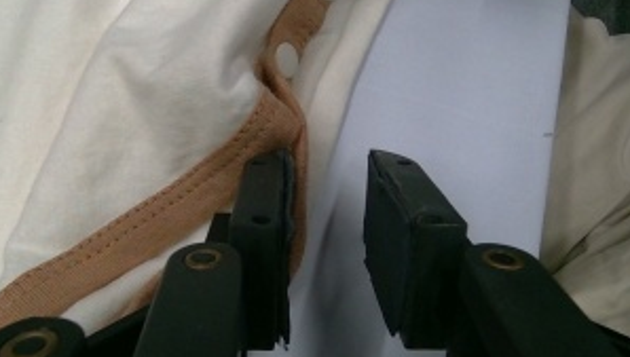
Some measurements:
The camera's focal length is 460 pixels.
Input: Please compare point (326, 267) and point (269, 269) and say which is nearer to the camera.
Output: Point (269, 269).
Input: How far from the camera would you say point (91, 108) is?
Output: 11.3cm.
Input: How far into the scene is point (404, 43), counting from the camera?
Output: 12.6cm.
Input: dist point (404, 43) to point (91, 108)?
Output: 8.3cm.
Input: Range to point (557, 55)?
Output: 12.7cm.
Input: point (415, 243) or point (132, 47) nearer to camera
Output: Point (415, 243).
